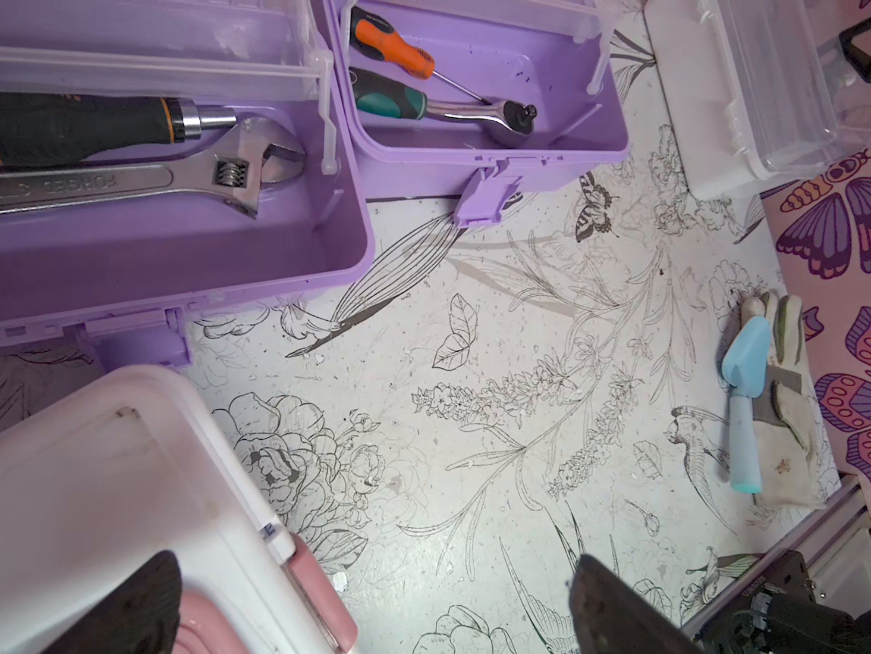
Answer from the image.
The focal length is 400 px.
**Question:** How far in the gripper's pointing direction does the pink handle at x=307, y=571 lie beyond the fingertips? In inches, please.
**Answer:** approximately 2.4 inches

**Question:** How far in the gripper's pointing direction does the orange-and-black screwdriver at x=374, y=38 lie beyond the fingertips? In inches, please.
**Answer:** approximately 12.8 inches

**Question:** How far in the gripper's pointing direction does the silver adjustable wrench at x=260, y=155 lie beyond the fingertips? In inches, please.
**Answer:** approximately 9.6 inches

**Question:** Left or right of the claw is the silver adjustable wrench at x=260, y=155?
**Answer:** left

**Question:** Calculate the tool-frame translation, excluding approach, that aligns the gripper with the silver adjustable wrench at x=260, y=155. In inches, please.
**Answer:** left by 3.3 inches and up by 3.0 inches

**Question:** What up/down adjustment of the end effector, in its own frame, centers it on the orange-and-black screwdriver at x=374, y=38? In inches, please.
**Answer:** up by 6.0 inches

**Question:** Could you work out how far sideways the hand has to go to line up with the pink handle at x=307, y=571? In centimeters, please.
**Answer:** left by 3.4 centimeters

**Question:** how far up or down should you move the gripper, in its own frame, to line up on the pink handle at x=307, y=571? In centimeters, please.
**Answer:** down by 8.4 centimeters

